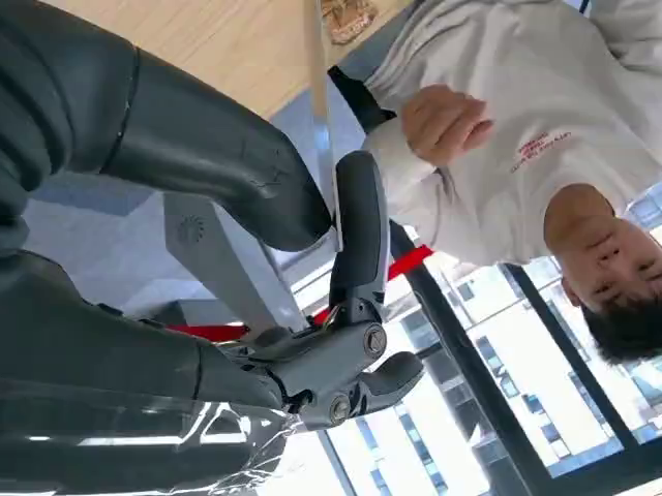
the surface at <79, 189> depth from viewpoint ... 1.78 m
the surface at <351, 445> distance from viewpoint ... 3.76 m
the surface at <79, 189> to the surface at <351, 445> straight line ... 2.99 m
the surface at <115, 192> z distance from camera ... 1.91 m
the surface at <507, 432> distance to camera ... 3.15 m
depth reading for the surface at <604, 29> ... 0.82 m
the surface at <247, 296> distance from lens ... 1.27 m
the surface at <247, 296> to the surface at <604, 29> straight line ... 1.03 m
